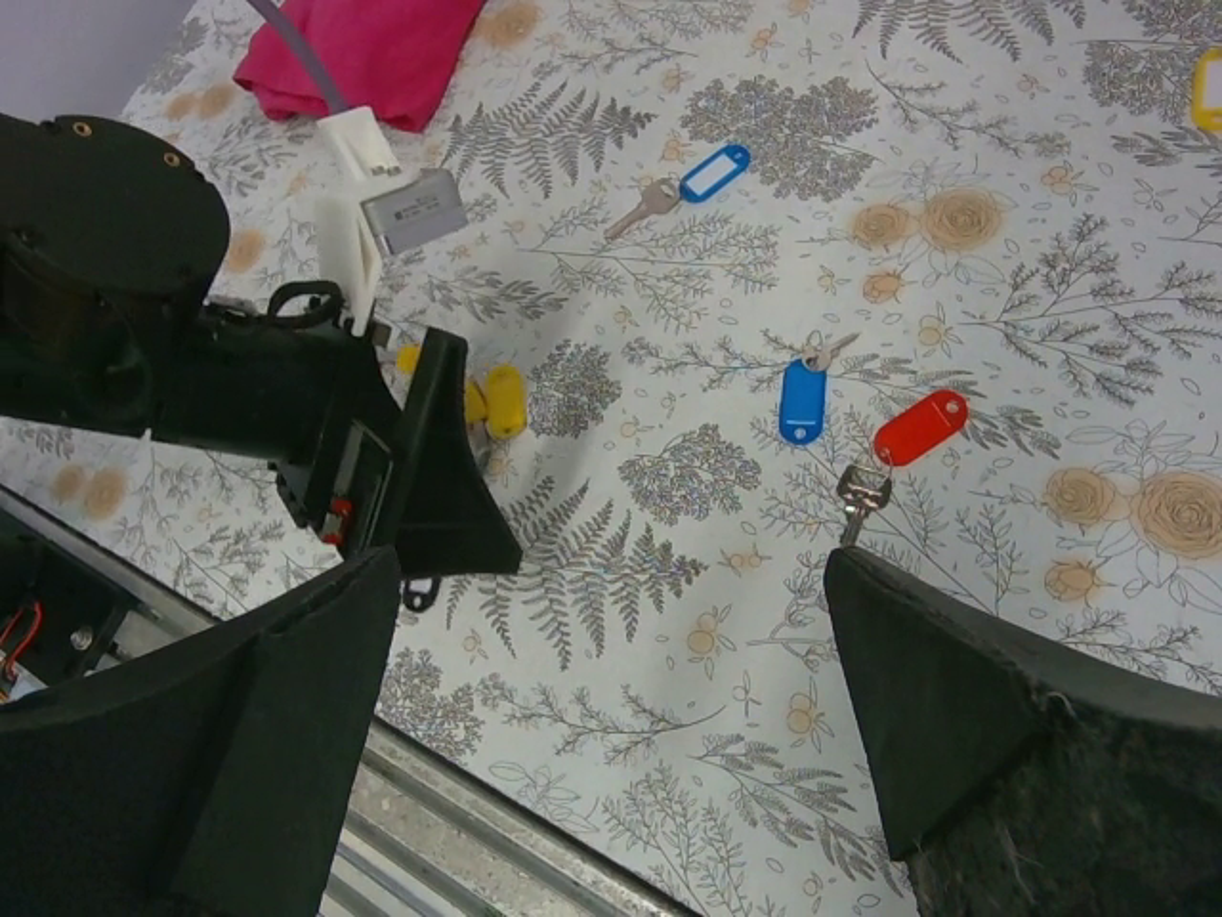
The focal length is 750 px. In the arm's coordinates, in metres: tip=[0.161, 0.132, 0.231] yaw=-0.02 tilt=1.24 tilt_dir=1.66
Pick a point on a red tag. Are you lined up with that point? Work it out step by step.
Red tag: at (936, 419)
Going straight down, the gripper lands at: (766, 664)
Error right in the picture ≈ 0.090 m
Error up in the picture ≈ 0.112 m
Picture right, in the arm's axes = (cos(yaw), sin(yaw)) = (cos(-0.02), sin(-0.02)) = (1.000, -0.020)
Picture up, in the arm's axes = (-sin(yaw), cos(yaw)) = (0.020, 1.000)
Move = error right × picture right + error up × picture up = 0.090 × (1.000, -0.020) + 0.112 × (0.020, 1.000) = (0.092, 0.110) m
Target = tip + move = (0.161, 0.132) + (0.092, 0.110) = (0.253, 0.242) m
Length of the move = √(0.092² + 0.110²) = 0.143 m
Lined up (within 0.02 m)? 0.143 ≥ 0.02, so no
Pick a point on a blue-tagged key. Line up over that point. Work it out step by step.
Blue-tagged key: at (728, 163)
Going straight down, the gripper lands at: (766, 664)
Error right in the picture ≈ -0.002 m
Error up in the picture ≈ 0.295 m
Picture right, in the arm's axes = (cos(yaw), sin(yaw)) = (cos(-0.02), sin(-0.02)) = (1.000, -0.020)
Picture up, in the arm's axes = (-sin(yaw), cos(yaw)) = (0.020, 1.000)
Move = error right × picture right + error up × picture up = -0.002 × (1.000, -0.020) + 0.295 × (0.020, 1.000) = (0.004, 0.295) m
Target = tip + move = (0.161, 0.132) + (0.004, 0.295) = (0.165, 0.427) m
Length of the move = √(0.004² + 0.295²) = 0.295 m
Lined up already (within 0.02 m)? 0.295 ≥ 0.02, so no
